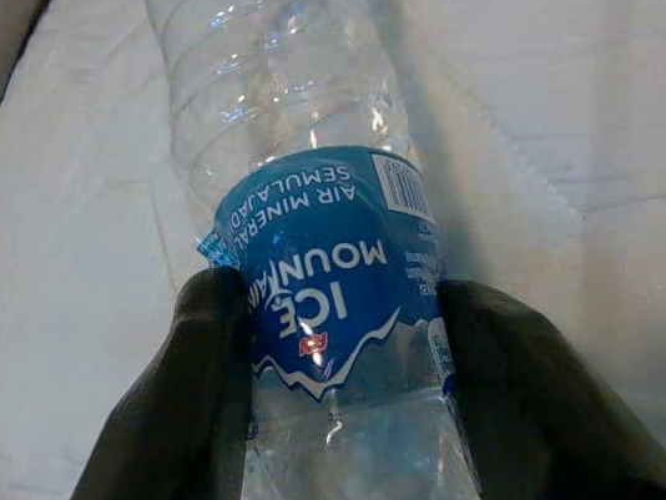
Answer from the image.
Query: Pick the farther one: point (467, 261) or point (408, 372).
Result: Point (467, 261) is the farther one.
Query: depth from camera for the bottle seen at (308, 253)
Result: Depth: 8.9 cm.
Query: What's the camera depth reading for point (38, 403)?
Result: I'd estimate 18.1 cm.
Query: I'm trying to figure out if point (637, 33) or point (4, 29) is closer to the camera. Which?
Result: Point (637, 33) sits closer.
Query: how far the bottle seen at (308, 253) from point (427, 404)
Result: Somewhere around 3.2 cm.
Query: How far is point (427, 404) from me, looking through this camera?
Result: Its depth is about 8.6 cm.
